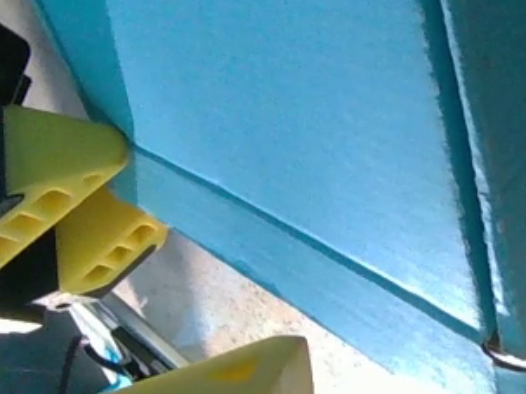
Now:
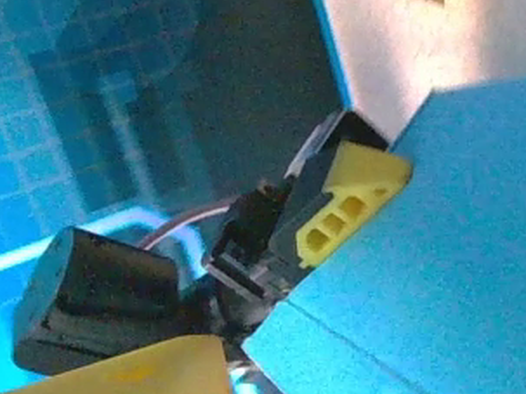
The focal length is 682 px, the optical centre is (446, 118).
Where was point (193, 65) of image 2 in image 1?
out of view
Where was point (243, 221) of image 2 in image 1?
out of view
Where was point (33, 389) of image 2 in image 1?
on the gripper
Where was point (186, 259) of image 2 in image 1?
out of view
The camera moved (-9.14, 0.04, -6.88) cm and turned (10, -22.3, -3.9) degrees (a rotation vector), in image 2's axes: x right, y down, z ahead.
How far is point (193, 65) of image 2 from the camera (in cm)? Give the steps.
Same point in image 1: out of view, so can't triangulate
Depth by eye ≈ 75.1 cm
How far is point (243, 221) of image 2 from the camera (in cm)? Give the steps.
Same point in image 1: out of view, so can't triangulate
Depth by eye ≈ 33.0 cm
